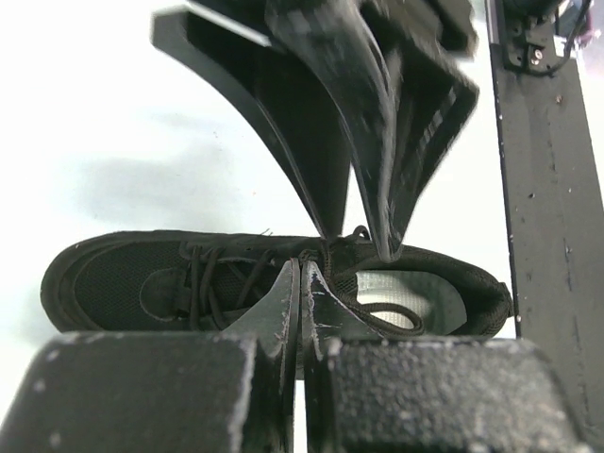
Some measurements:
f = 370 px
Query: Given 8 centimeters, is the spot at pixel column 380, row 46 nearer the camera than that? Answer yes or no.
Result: No.
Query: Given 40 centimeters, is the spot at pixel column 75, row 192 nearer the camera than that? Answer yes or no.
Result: Yes.
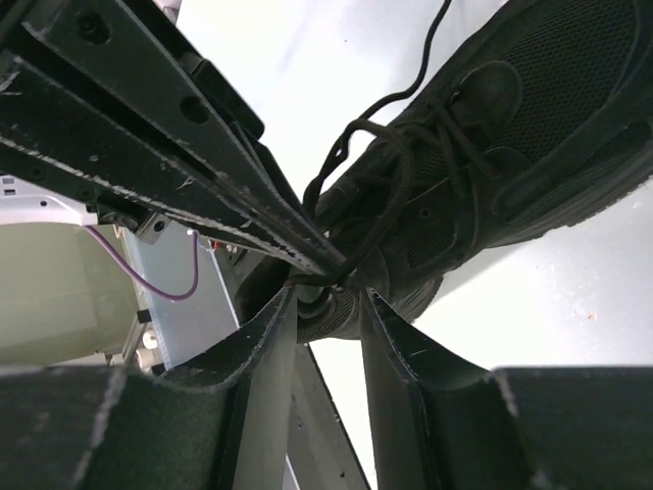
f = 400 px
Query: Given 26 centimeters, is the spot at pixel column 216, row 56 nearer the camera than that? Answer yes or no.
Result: No.
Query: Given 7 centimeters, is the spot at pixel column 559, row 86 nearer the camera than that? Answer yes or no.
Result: No.
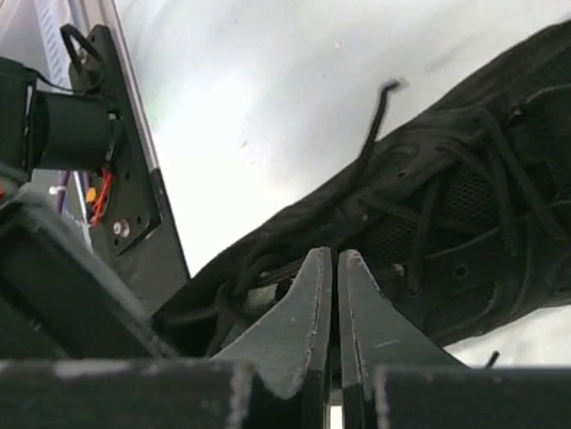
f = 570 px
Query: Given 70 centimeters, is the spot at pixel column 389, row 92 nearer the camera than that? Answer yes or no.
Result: Yes.
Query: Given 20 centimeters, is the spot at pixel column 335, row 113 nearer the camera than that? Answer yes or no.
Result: No.
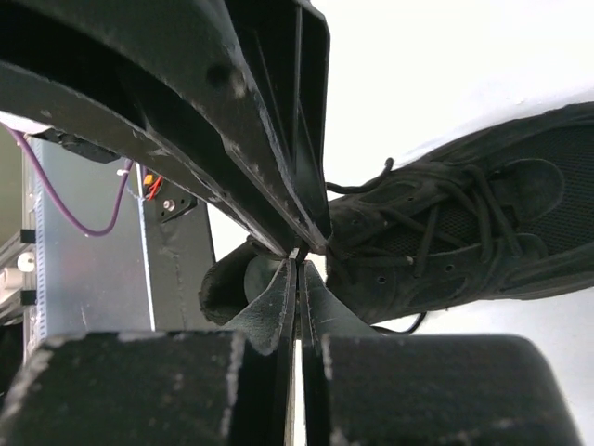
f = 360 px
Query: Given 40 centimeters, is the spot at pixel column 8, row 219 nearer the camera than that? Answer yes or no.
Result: No.
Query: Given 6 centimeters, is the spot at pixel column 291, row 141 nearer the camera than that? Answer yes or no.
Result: No.
